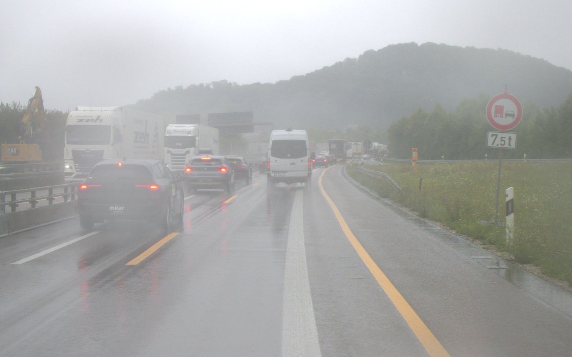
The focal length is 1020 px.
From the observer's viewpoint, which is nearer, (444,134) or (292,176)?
(444,134)

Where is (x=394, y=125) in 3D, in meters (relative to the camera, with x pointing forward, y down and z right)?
(20.67, -1.00, 2.24)

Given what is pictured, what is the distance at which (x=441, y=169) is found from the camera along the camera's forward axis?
20.6m

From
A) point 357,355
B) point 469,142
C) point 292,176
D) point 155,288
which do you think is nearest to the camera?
point 357,355

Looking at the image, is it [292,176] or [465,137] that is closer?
[465,137]

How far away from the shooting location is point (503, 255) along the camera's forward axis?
16.7m

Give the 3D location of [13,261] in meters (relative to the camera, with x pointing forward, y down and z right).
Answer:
(17.10, 1.44, -4.53)

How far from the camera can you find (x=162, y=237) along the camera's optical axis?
19255 millimetres

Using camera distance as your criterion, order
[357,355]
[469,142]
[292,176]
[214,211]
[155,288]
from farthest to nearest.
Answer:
[292,176]
[214,211]
[469,142]
[155,288]
[357,355]

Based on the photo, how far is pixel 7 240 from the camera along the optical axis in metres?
17.1

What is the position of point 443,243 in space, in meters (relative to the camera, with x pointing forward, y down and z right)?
(20.59, 1.38, 3.21)

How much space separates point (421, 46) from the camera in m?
20.5

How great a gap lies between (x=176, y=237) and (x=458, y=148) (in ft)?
19.6

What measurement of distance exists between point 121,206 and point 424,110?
6.36 meters

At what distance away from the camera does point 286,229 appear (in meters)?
44.2

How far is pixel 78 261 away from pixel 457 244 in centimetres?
748

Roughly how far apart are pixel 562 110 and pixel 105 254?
9308mm

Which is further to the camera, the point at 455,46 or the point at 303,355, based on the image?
the point at 455,46

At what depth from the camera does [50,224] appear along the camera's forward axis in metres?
19.2

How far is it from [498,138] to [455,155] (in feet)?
2.96

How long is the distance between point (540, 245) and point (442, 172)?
4434 mm

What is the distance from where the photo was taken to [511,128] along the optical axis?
20331 millimetres

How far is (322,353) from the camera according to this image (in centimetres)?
795
